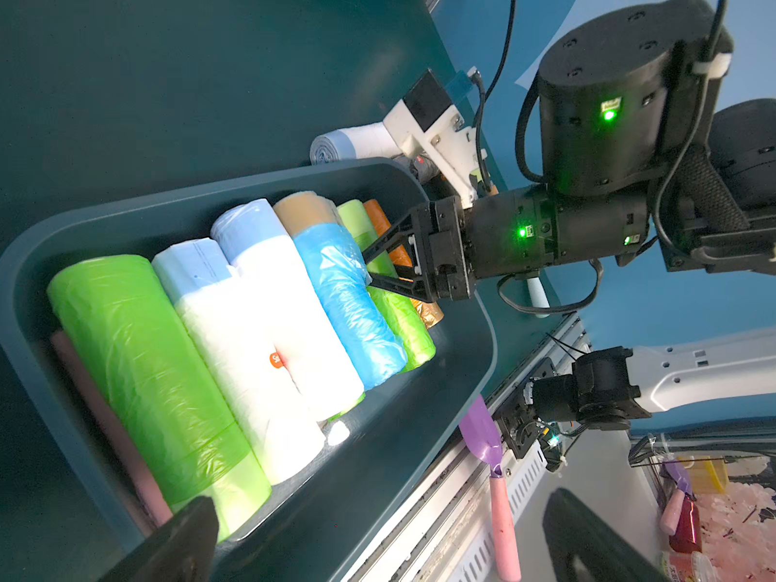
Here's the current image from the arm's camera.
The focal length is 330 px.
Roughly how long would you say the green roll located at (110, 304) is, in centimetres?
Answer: Approximately 14.3 centimetres.
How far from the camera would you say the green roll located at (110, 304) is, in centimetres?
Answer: Approximately 15.7 centimetres.
